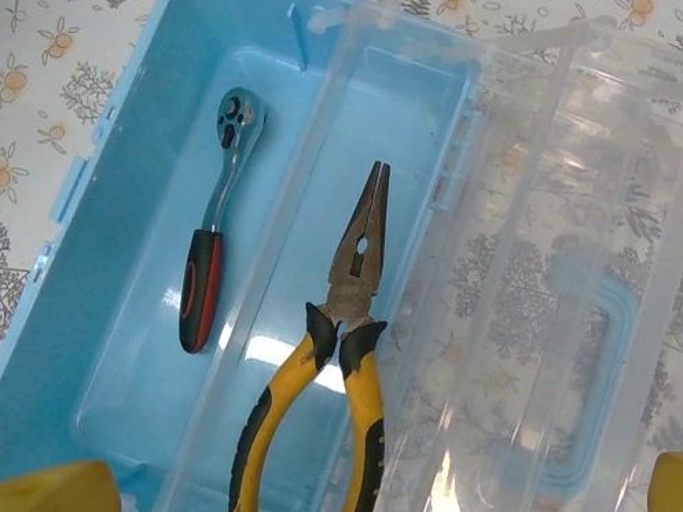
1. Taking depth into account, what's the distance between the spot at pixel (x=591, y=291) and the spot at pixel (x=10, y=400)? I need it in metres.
Approx. 0.300 metres.
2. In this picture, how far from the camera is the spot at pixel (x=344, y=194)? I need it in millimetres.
Approx. 315 millimetres.
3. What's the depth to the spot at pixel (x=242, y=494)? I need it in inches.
Approx. 8.1 inches.
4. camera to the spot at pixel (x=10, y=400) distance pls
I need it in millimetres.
Approx. 246 millimetres.
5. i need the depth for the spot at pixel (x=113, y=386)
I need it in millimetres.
Approx. 301 millimetres.
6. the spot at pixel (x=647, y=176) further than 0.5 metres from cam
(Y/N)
N.
